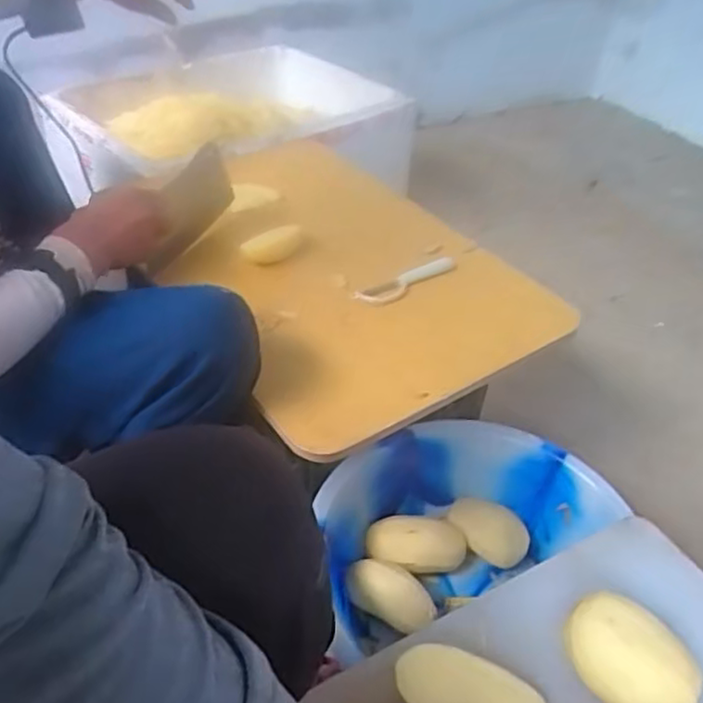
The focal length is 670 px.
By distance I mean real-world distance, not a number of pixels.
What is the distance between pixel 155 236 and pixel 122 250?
0.037m

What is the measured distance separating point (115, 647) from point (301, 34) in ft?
5.155

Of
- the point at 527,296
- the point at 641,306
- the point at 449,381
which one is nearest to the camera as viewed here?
the point at 449,381

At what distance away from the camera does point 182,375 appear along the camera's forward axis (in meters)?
0.573

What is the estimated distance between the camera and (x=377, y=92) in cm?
139.7

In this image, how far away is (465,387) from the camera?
69.6 cm

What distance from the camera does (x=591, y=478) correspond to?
2.669 ft

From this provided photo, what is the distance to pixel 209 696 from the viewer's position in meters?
0.266

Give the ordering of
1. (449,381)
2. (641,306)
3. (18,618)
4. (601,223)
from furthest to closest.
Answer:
(601,223), (641,306), (449,381), (18,618)

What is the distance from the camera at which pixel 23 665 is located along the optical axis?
23.0 cm

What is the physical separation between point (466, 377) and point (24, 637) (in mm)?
550

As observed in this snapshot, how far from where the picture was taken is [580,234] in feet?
4.981

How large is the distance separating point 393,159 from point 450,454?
2.694ft

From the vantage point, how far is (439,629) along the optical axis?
0.491m

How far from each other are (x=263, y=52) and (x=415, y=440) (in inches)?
35.64

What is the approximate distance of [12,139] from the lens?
0.983 m

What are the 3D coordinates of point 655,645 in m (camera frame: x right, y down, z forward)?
(0.194, 0.187, 0.426)

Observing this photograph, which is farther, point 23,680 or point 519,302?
point 519,302

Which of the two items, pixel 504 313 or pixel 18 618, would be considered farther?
pixel 504 313

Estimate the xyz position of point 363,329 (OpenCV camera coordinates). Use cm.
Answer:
(1.3, -2.5, 75.9)

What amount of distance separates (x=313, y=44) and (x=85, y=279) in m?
1.198

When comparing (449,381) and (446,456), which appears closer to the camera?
(449,381)

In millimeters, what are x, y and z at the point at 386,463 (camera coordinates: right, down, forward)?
(44, 140, 839)
